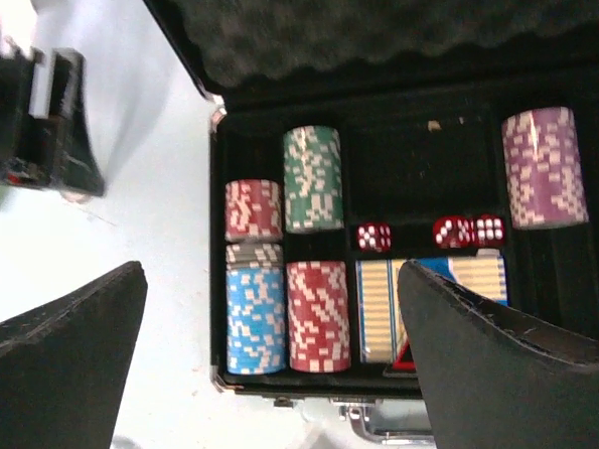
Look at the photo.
quick q: the spot at pixel <189, 290> farther from cam than the card deck at <380, 312>? (Y/N) -> Y
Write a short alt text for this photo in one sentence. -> An open black case holds poker chips, red dice and cards on a pale surface, with dark gripper jaws in front.
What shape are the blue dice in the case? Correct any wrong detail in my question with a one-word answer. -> Red
Find the depth of the spot at pixel <512, 270>. -> The depth is 27.6 cm.
From where the camera stands, is the spot at pixel <532, 237> or the spot at pixel <101, 381> closer? -> The spot at pixel <101, 381>.
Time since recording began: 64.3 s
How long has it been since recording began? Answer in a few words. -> 64.3 seconds
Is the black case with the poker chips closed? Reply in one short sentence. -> No, the case is open.
which one closer to camera, the spot at pixel <175, 183> or the spot at pixel <562, 238>? -> The nearer one is the spot at pixel <562, 238>.
